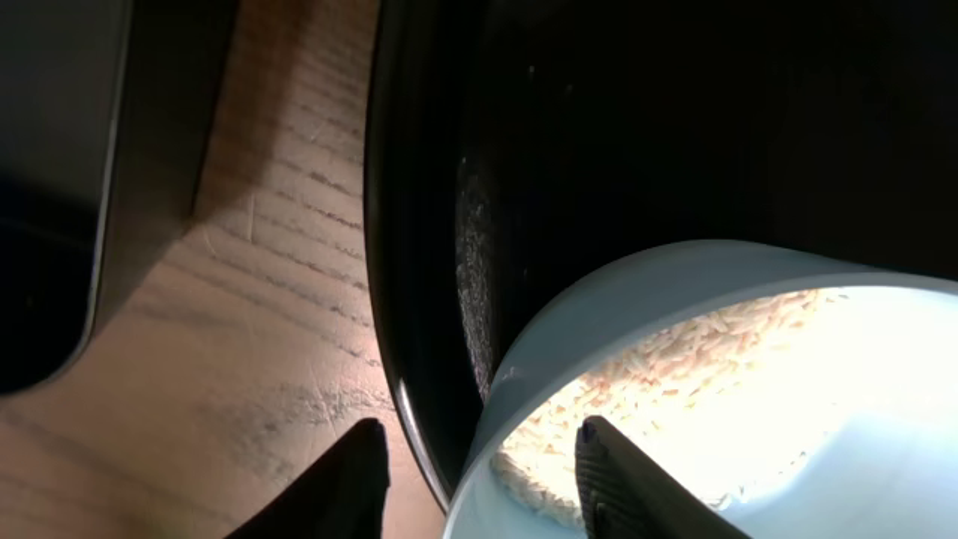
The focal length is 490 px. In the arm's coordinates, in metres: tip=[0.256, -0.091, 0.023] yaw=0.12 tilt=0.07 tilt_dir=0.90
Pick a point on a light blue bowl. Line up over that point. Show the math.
Light blue bowl: at (873, 491)
Where the gripper would land: (473, 357)
Gap right in the image ≈ 0.094 m
Gap up in the image ≈ -0.024 m
Image right, in the arm's axes = (cos(yaw), sin(yaw)) = (cos(0.12), sin(0.12)) = (0.993, 0.120)
Image up, in the arm's axes = (-sin(yaw), cos(yaw)) = (-0.120, 0.993)
Move = gap right · image right + gap up · image up = 0.094 · (0.993, 0.120) + (-0.024) · (-0.120, 0.993) = (0.096, -0.013) m
Target = tip + move = (0.256, -0.091) + (0.096, -0.013) = (0.352, -0.104) m
Length of the move = √(0.096² + (-0.013)²) = 0.097 m
Already lined up (within 0.02 m)? 0.097 ≥ 0.02, so no
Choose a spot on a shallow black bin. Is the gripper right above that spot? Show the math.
Shallow black bin: at (596, 129)
Where the gripper would land: (473, 357)
Gap right in the image ≈ 0.026 m
Gap up in the image ≈ 0.055 m
Image right, in the arm's axes = (cos(yaw), sin(yaw)) = (cos(0.12), sin(0.12)) = (0.993, 0.120)
Image up, in the arm's axes = (-sin(yaw), cos(yaw)) = (-0.120, 0.993)
Move = gap right · image right + gap up · image up = 0.026 · (0.993, 0.120) + 0.055 · (-0.120, 0.993) = (0.019, 0.058) m
Target = tip + move = (0.256, -0.091) + (0.019, 0.058) = (0.275, -0.033) m
Length of the move = √(0.019² + 0.058²) = 0.061 m
Lined up (within 0.02 m)? 0.061 ≥ 0.02, so no
